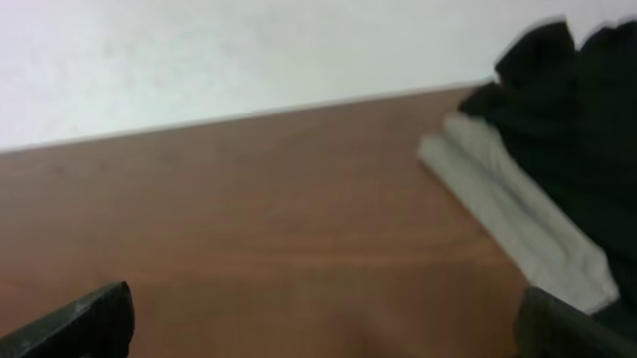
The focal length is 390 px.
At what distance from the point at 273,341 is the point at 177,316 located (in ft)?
0.293

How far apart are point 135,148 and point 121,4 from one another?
0.214 metres

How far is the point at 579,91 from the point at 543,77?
0.196 ft

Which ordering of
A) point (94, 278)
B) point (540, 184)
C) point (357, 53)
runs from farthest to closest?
point (357, 53)
point (94, 278)
point (540, 184)

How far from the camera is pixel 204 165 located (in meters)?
0.521

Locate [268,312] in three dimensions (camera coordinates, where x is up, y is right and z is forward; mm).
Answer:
(-102, -38, 300)

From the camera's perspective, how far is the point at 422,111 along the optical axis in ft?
1.718

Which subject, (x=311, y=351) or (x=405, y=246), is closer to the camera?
(x=311, y=351)

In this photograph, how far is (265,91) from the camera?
0.606 metres

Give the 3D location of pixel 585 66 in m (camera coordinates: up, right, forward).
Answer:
(0.126, 0.300, 0.426)

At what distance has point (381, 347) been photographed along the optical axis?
10.13 inches

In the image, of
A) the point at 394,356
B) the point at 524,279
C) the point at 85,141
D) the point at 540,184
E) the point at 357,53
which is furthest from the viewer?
the point at 85,141

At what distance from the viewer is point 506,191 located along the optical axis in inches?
13.20

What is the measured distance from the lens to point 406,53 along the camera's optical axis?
0.546 meters

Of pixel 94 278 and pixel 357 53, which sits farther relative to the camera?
pixel 357 53

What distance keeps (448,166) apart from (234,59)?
36.6 cm

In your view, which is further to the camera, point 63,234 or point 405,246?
point 63,234

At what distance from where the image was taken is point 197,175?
1.650ft

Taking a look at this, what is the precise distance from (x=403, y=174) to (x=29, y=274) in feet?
1.309

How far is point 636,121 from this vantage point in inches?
13.89

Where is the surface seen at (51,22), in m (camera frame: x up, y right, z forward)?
(0.240, -0.408, 0.593)

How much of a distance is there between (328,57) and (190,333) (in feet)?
1.351

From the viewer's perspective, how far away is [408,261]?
315 millimetres
